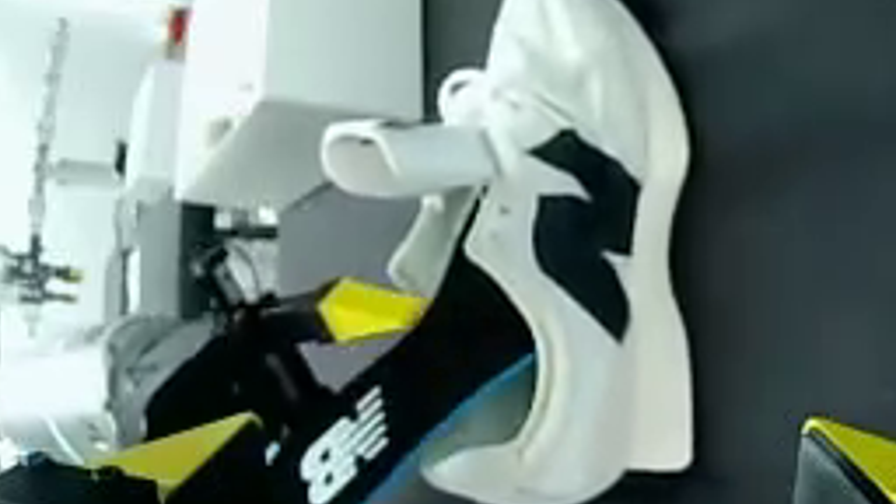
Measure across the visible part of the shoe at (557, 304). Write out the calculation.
Real size ≈ 20.9 cm
Edges: (482, 72), (614, 478)
Apparent size = √((614 - 482)² + (478 - 72)²) = 427 px
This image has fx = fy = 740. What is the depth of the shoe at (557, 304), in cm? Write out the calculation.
Distance from the camera = focal length × real size / apparent size = 740 × 20.9 / 427 = 36.2 cm
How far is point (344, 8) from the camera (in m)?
0.583
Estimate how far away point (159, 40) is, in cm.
464.6
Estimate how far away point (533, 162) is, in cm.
33.8
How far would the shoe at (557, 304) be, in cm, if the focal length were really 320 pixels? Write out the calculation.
Distance from the camera = focal length × real size / apparent size = 320 × 20.9 / 427 = 15.7 cm
